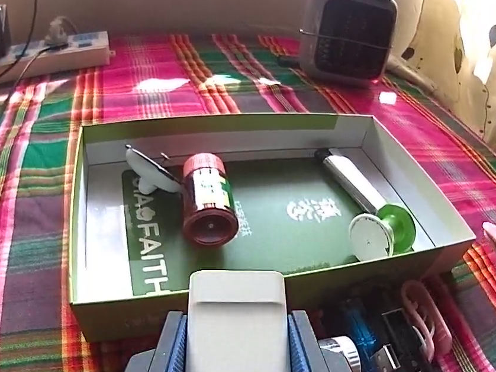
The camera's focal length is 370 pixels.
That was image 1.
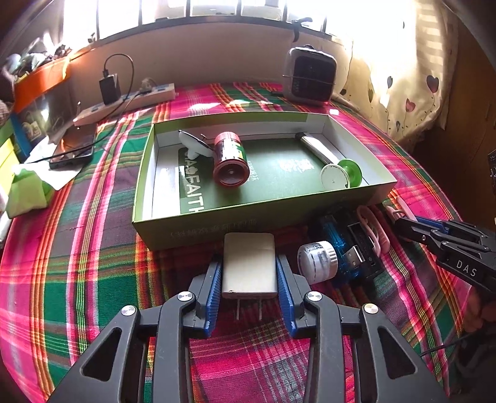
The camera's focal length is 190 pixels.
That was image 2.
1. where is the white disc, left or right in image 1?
left
